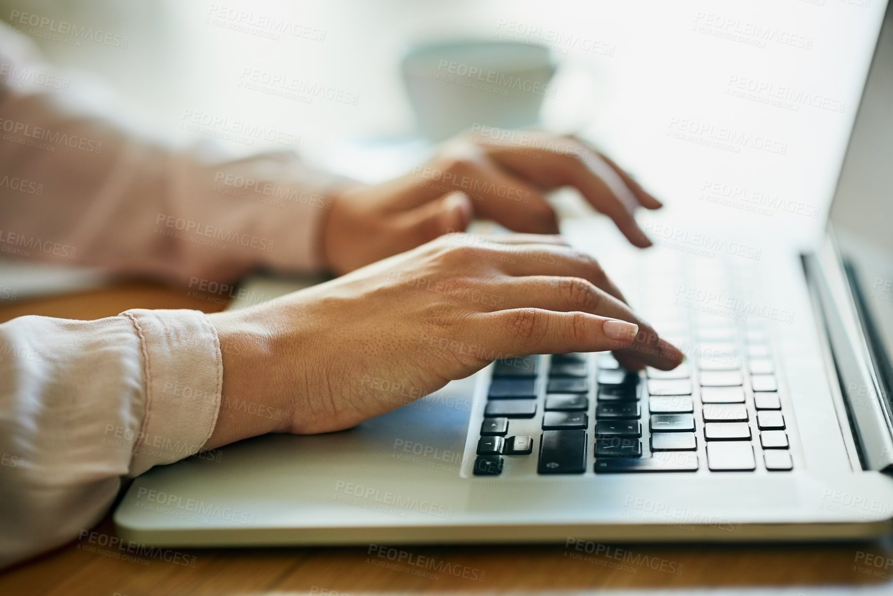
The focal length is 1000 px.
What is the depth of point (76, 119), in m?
0.532
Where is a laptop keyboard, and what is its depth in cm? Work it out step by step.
Pixel: (642, 406)
Endpoints: (481, 422), (776, 393)
Size in the image = √((776 − 481)² + (422 − 393)²) = 296 px
Actual size ≈ 11.1 cm
Distance from the camera = focal length × actual size ÷ size in the image = 1000 × 11.1 ÷ 296 = 37.5 cm
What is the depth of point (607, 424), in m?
0.366
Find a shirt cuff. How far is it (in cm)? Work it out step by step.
Pixel: (175, 384)
Endpoints: (169, 463), (180, 311)
Size in the image = √((180 − 169)² + (463 − 311)²) = 152 px
Actual size ≈ 5.5 cm
Distance from the camera = focal length × actual size ÷ size in the image = 1000 × 5.5 ÷ 152 = 36.2 cm
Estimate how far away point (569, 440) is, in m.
0.359
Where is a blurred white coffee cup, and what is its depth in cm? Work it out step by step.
Pixel: (477, 84)
Endpoints: (407, 90), (550, 79)
Size in the image = √((550 − 407)² + (90 − 79)²) = 143 px
Actual size ≈ 8.5 cm
Distance from the camera = focal length × actual size ÷ size in the image = 1000 × 8.5 ÷ 143 = 59.4 cm
